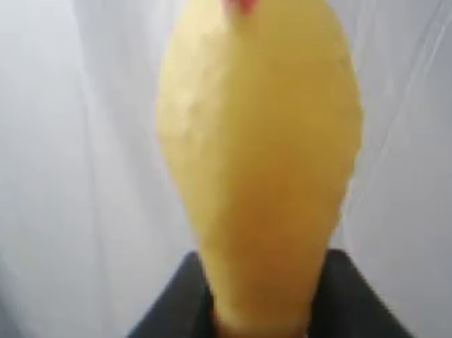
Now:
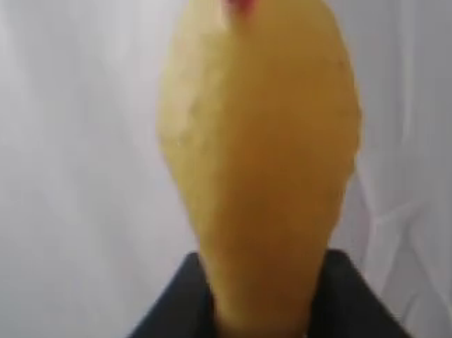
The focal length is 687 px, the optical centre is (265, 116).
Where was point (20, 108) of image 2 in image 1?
[70, 49]
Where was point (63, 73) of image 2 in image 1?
[108, 33]
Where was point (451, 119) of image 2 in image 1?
[370, 123]
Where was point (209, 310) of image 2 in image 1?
on the gripper
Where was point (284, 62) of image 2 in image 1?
moved
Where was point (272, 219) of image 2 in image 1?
moved
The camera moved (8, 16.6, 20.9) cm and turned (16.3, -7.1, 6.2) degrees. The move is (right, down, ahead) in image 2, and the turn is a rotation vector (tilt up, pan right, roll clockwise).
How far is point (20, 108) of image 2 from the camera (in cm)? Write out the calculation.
In image 1: (70, 49)
Lens distortion: small
Corrected for the turn = (70, 49) rotated by (-16.3, 7.1, -6.2) degrees = (162, 262)
Parallax in y = 262 - 108 = 154 px
Pixels from centre = 262 - 116 = 146 px
Depth = (focal length * move down - pixels from centre * move ahead) / parallax = (687 * 16.6 - 146 * 20.9) / 154 = (11404.2 - 3051.4) / 154 = 8352.8 / 154 = 54.2 cm
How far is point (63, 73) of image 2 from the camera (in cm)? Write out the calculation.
In image 1: (108, 33)
Lens distortion: small
Corrected for the turn = (108, 33) rotated by (-16.3, 7.1, -6.2) degrees = (198, 242)
Parallax in y = 242 - 73 = 169 px
Pixels from centre = 242 - 116 = 126 px
Depth = (focal length * move down - pixels from centre * move ahead) / parallax = (687 * 16.6 - 126 * 20.9) / 169 = (11404.2 - 2633.4) / 169 = 8770.8 / 169 = 51.9 cm
